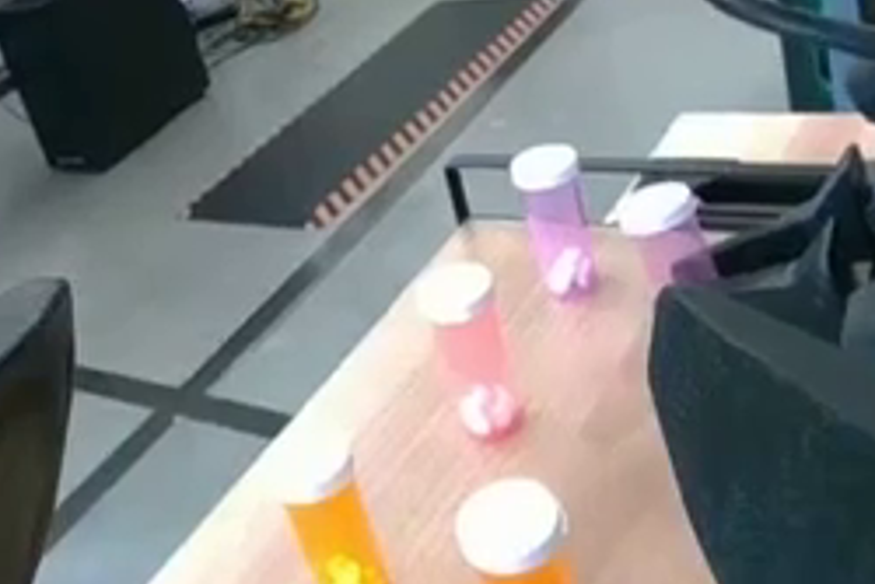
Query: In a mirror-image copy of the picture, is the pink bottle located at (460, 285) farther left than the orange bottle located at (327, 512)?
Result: yes
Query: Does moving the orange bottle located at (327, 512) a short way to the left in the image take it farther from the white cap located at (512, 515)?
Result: yes
